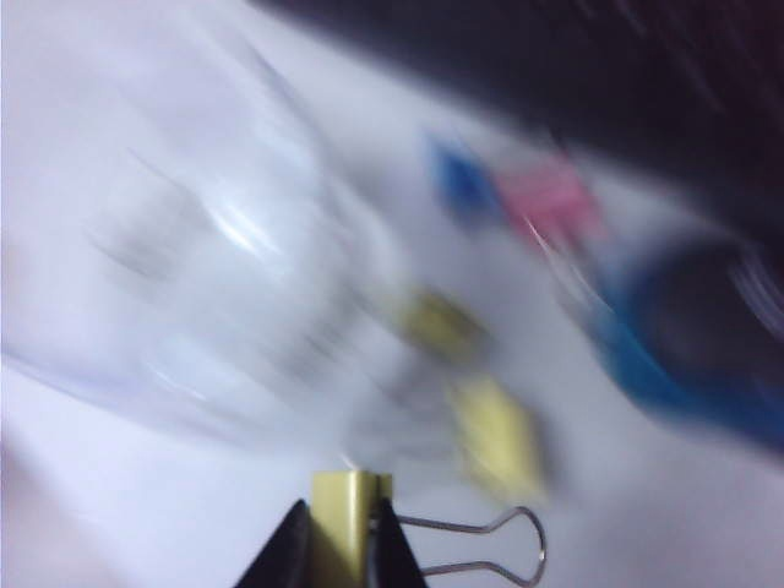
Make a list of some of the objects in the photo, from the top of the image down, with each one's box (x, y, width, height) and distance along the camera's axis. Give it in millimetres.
1. black object: [262, 0, 522, 243]; 175 mm
2. clear plastic bag: [4, 21, 409, 422]; 209 mm
3. black object: [641, 243, 143, 154]; 139 mm

